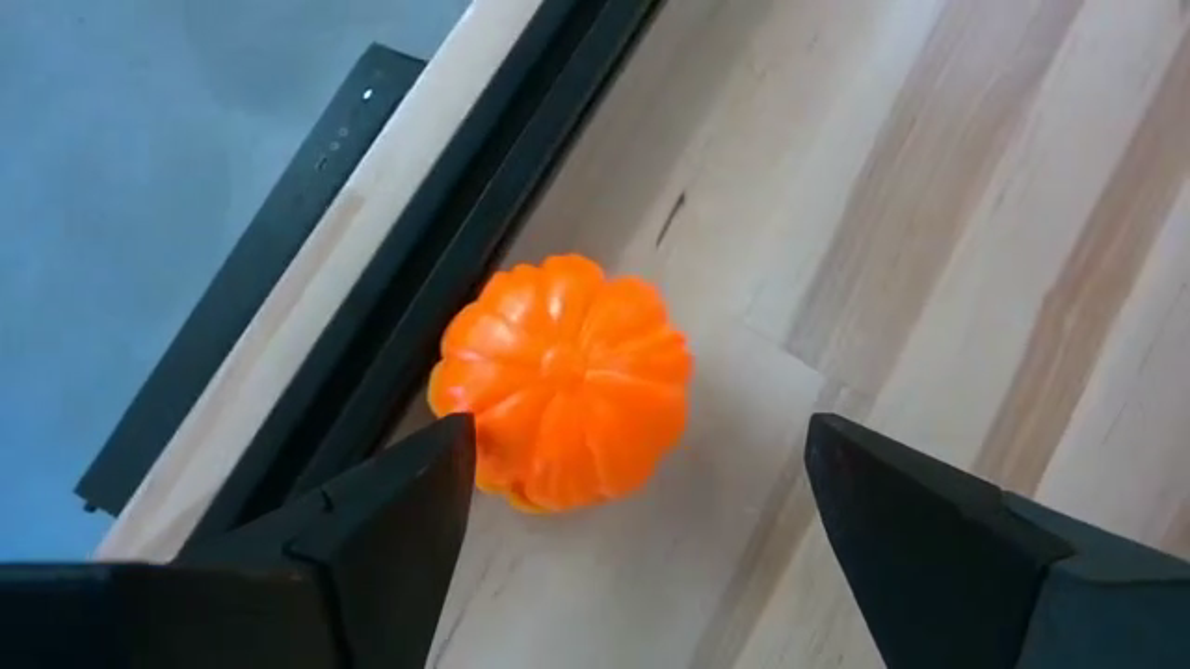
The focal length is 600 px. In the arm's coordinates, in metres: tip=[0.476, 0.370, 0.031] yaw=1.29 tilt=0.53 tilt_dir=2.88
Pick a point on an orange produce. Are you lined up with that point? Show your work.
Orange produce: pixel (568, 365)
Going straight down, the gripper lands at: (653, 445)
Offset right in the image: about -0.016 m
Offset up in the image: about 0.015 m
Image right, in the arm's axes = (cos(yaw), sin(yaw)) = (cos(1.29), sin(1.29)) = (0.277, 0.961)
Image up, in the arm's axes = (-sin(yaw), cos(yaw)) = (-0.961, 0.277)
Move = offset right * image right + offset up * image up = -0.016 * (0.277, 0.961) + 0.015 * (-0.961, 0.277) = (-0.019, -0.011) m
Goal = tip + move = (0.476, 0.370) + (-0.019, -0.011) = (0.457, 0.359) m
Distance to move = sqrt((-0.019)^2 + (-0.011)^2) = 0.022 m
Lined up (within 0.02 m)? 0.022 >= 0.02, so no
